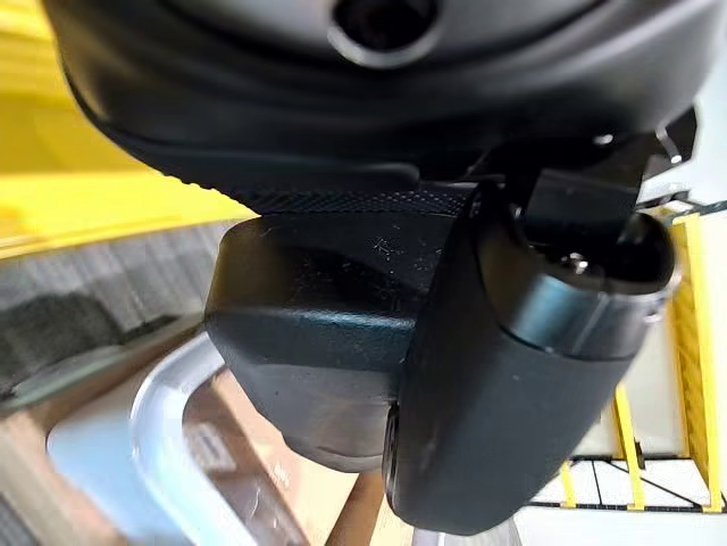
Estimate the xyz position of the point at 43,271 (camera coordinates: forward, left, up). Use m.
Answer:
(0.576, 0.567, 0.030)

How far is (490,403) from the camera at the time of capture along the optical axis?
63 mm

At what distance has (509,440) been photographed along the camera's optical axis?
2.71 inches

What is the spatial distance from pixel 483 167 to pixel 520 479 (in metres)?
0.067

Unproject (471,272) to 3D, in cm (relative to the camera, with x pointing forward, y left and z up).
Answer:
(6.0, -1.6, 0.3)

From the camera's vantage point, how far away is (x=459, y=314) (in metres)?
0.063

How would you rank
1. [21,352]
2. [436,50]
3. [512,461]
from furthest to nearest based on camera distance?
[21,352]
[512,461]
[436,50]

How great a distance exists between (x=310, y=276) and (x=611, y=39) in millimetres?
66

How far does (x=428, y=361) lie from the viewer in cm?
7.4

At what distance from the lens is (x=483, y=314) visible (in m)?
0.057

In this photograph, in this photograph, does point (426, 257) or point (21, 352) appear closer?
point (426, 257)

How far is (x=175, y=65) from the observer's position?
4.6cm

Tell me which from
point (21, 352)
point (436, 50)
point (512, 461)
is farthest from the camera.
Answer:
point (21, 352)

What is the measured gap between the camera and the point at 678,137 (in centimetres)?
6.8

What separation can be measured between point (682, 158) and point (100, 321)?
812 millimetres

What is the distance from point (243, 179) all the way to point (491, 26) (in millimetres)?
44

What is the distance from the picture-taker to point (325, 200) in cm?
7.7

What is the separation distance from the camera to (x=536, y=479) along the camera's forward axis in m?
0.076

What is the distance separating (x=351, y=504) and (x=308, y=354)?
53.1cm

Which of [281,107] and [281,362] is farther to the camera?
[281,362]

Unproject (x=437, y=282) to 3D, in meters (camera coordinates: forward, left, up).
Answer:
(0.071, -0.012, 0.001)
